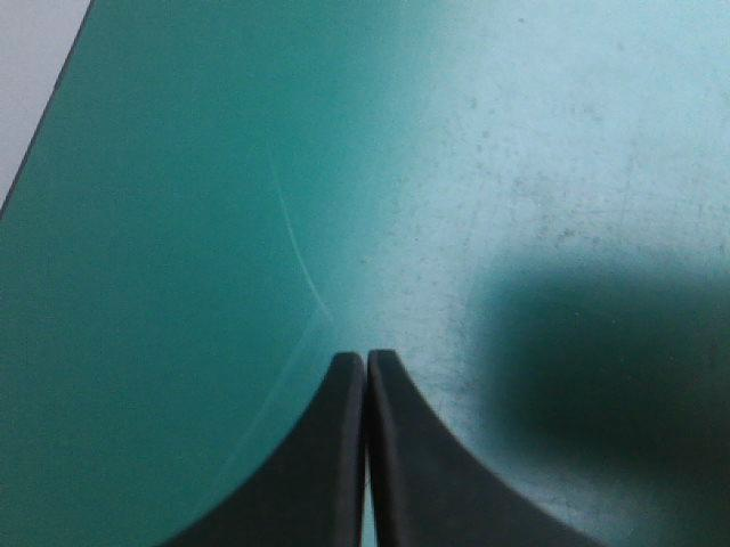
Work out how far the spot at (540, 78) is from the camera's viewpoint.
Answer:
13.0 inches
Which has more distance from the camera: the spot at (330, 476) or the spot at (520, 116)?
Answer:
the spot at (520, 116)
How far are the spot at (90, 457) and the spot at (330, 476) from each other?
Answer:
10.3 inches
Of the spot at (90, 457) and the spot at (699, 214), which sits deeper in the scene?
Answer:
the spot at (699, 214)
Find the distance between the spot at (205, 520) and the camera.
Answer:
2.5 inches
Range to the spot at (678, 480)?
Answer:
11.8 inches
what's the real distance the spot at (699, 214) to the spot at (520, 116)
Answer:
4.7 inches
